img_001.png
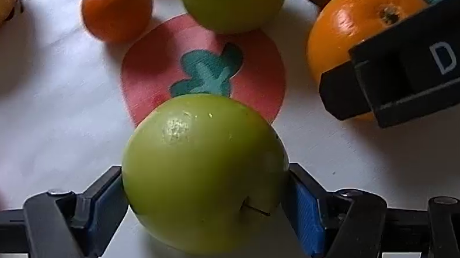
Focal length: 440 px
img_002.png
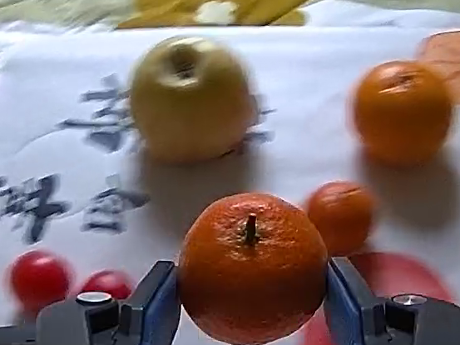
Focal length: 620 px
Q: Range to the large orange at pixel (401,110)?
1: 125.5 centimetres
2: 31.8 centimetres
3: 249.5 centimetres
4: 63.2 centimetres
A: 2
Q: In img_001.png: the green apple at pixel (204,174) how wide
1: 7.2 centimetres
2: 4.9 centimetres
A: 2
